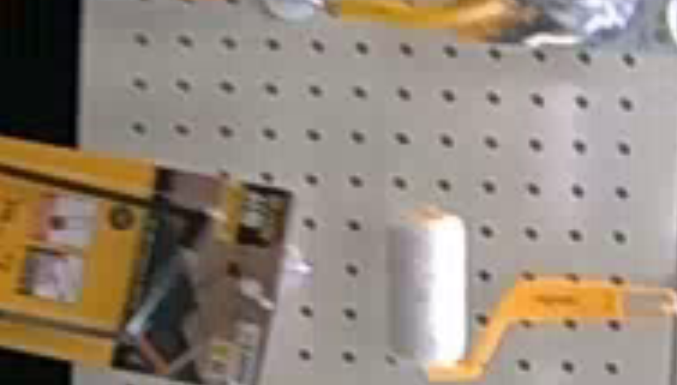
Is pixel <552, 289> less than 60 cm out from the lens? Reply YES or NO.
YES
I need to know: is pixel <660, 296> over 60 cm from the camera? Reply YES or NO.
NO
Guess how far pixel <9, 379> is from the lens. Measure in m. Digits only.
0.559
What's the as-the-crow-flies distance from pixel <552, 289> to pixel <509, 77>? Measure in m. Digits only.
0.151
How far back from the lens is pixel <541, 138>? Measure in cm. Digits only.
50.7
